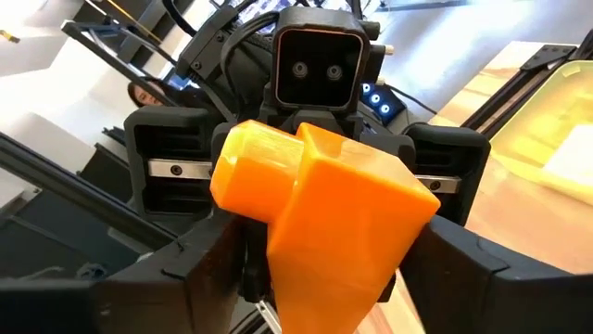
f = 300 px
What's the camera's distance to the round stub at (250, 172)? Approximately 77 mm.
What's the camera depth reading for pixel (94, 178)? Approximately 3520 mm.
What's the distance between the round stub at (250, 172) and pixel (223, 296)? Approximately 35 mm.
Range to pixel (352, 248)? Approximately 81 mm.
In this picture, how far from the camera is pixel (219, 147)? Approximately 135 mm.
Could you figure out which of pixel (223, 296) and pixel (50, 141) is farther away? Pixel (50, 141).
Is pixel (572, 47) less than 320 mm out from the lens? Return a boolean. False
